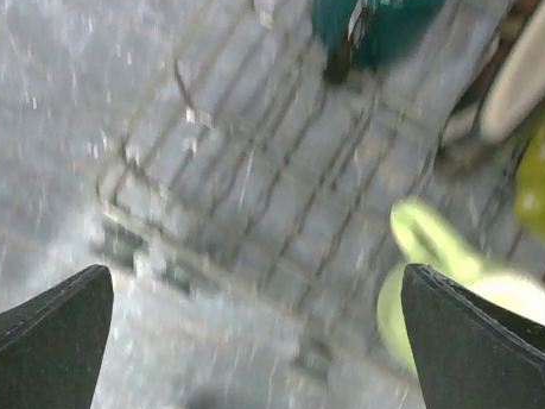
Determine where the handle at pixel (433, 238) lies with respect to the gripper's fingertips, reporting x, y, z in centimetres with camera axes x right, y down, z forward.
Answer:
[9.5, -0.4, 12.9]
